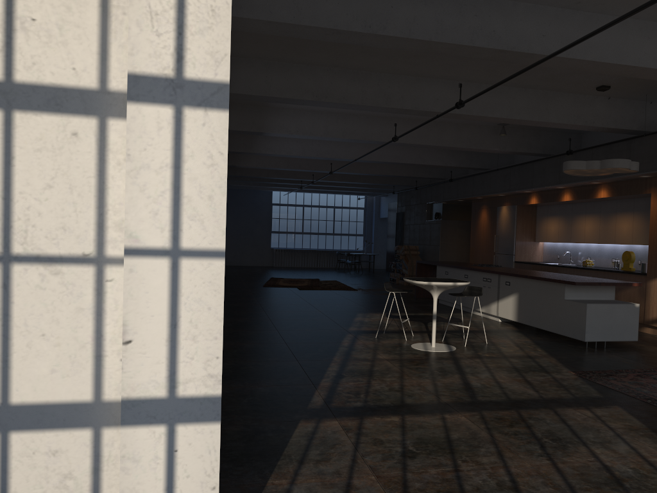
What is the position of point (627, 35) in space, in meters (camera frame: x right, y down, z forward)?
(2.98, -2.42, 6.16)

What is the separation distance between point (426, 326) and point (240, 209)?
18.3 meters

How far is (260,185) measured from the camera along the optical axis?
23254 millimetres

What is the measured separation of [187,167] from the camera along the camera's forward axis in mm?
2363

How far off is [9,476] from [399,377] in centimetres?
425

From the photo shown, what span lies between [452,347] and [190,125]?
20.4 feet

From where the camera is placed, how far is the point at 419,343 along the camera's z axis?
8158mm

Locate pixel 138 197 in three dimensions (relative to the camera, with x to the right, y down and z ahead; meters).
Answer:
(-0.88, -0.25, 2.32)

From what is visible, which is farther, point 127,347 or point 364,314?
point 364,314

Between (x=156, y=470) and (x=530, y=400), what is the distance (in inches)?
157

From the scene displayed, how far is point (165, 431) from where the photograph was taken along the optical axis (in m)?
2.39

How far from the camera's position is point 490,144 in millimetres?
12125

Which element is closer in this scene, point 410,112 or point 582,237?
point 410,112

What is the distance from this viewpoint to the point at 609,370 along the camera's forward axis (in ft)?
22.4

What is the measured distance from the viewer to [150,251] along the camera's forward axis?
7.69ft

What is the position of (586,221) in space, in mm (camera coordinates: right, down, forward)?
(5096, -811, 12408)

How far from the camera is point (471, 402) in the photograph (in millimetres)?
5301

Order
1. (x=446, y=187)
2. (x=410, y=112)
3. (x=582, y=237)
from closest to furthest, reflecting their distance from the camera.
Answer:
(x=410, y=112) → (x=582, y=237) → (x=446, y=187)

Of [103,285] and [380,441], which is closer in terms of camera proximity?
[103,285]

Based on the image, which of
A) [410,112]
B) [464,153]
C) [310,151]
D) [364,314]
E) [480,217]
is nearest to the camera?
[410,112]

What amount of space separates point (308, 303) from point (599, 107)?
6.97 m

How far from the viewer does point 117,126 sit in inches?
95.2

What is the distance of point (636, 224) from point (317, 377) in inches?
309
